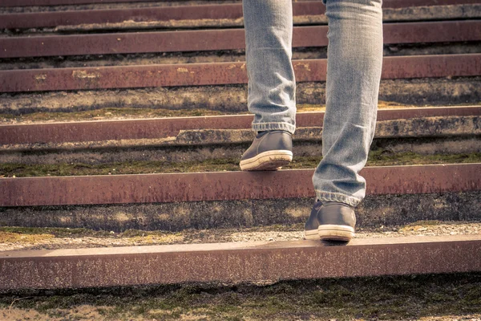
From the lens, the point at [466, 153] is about 9ft away.
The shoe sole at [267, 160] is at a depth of 8ft.
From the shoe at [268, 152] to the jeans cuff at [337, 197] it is 1ft.
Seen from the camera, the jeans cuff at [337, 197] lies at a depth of 7ft.
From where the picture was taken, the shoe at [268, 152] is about 8ft away.
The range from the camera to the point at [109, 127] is 9ft.
